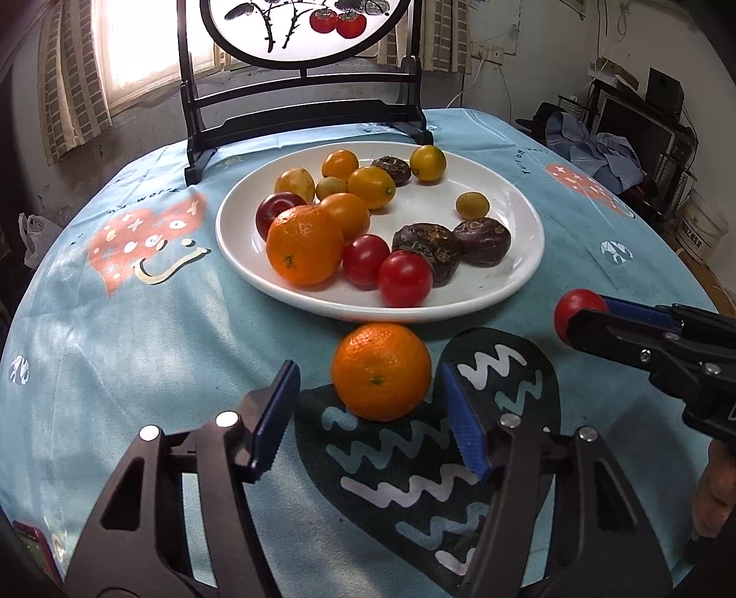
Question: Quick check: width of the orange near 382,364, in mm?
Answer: Best guess: 42 mm.

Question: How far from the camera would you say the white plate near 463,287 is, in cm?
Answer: 17.4 cm from the camera.

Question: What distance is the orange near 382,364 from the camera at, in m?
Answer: It's 0.109 m away.

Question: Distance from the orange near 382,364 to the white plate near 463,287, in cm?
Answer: My estimate is 9.1 cm.

